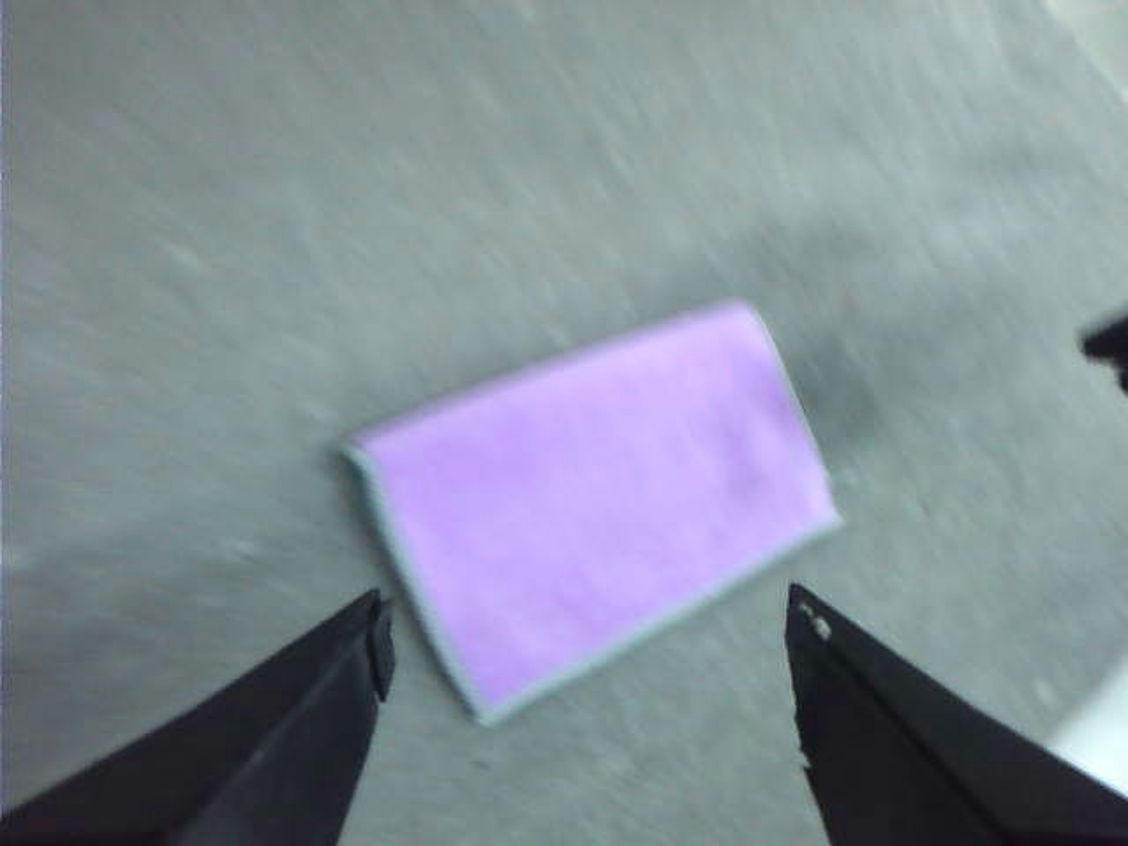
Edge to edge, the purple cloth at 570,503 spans 13.4 cm.
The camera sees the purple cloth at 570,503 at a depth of 37.0 cm.
